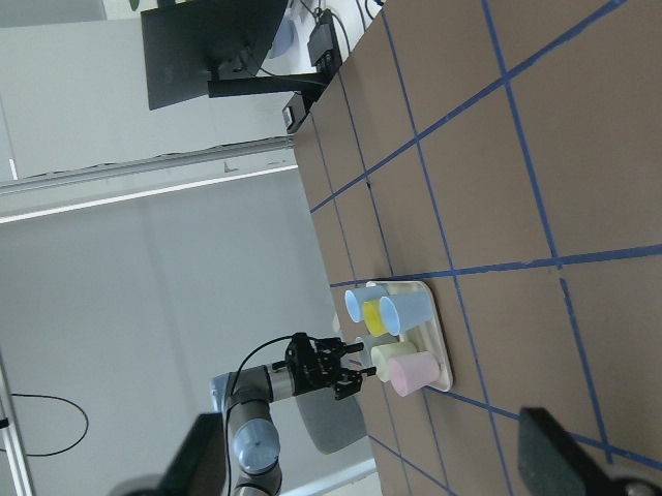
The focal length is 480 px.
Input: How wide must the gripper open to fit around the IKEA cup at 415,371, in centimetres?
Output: ~6.7 centimetres
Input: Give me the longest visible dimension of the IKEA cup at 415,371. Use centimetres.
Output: ~9.6 centimetres
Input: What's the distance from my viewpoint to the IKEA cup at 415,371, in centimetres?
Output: ~92.3 centimetres
